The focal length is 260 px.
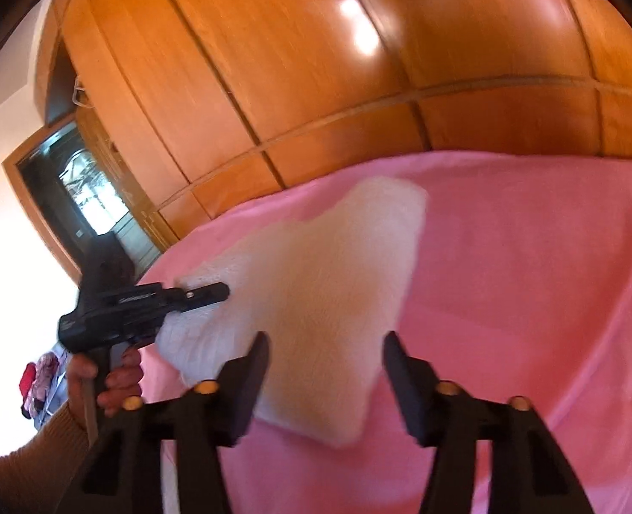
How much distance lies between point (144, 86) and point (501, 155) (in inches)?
38.62

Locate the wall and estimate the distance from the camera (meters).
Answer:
(324, 72), 0.438 meters

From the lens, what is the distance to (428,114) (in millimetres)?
418

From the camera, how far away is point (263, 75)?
0.481m

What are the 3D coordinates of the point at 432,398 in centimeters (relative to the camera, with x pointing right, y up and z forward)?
(3.8, -4.5, 7.0)

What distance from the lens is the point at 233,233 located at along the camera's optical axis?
1.990 feet

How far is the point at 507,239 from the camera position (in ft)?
0.764

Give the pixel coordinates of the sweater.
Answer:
(324, 295)

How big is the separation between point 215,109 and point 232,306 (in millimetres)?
601

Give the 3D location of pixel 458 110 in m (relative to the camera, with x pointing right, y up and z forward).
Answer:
(0.260, 0.278, 0.384)

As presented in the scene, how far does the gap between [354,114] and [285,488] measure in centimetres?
59.7

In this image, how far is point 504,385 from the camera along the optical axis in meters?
0.143

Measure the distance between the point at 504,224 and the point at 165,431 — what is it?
34.2cm

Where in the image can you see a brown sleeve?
(29, 457)

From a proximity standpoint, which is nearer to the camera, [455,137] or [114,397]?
[114,397]

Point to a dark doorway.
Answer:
(80, 192)

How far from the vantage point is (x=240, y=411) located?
0.240ft

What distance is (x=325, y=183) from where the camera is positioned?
0.564 meters

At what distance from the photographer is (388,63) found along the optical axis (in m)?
0.377

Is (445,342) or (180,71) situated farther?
(180,71)

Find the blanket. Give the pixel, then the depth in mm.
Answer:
(537, 286), 178 mm

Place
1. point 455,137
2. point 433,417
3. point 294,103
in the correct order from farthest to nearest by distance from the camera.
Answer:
point 294,103, point 455,137, point 433,417
